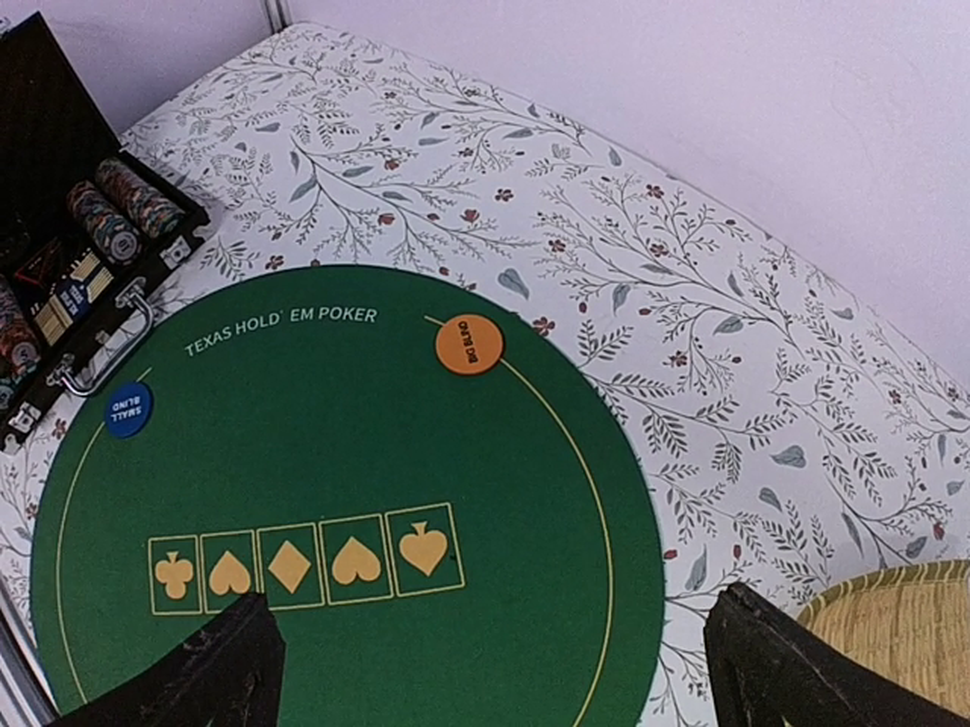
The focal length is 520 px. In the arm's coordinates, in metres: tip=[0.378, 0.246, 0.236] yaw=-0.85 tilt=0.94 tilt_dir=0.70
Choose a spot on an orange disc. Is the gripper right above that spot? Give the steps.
Orange disc: pixel (470, 344)
Going straight down, the gripper lands at: (487, 621)
Gap right in the image ≈ -0.008 m
Gap up in the image ≈ 0.191 m
Image right, in the arm's axes = (cos(yaw), sin(yaw)) = (cos(-0.85), sin(-0.85)) = (0.660, -0.751)
Image up, in the arm's axes = (-sin(yaw), cos(yaw)) = (0.751, 0.660)
Move = gap right · image right + gap up · image up = -0.008 · (0.660, -0.751) + 0.191 · (0.751, 0.660) = (0.138, 0.132) m
Goal = tip + move = (0.378, 0.246) + (0.138, 0.132) = (0.516, 0.378) m
Length of the move = √(0.138² + 0.132²) = 0.191 m
Lined up (within 0.02 m)? 0.191 ≥ 0.02, so no
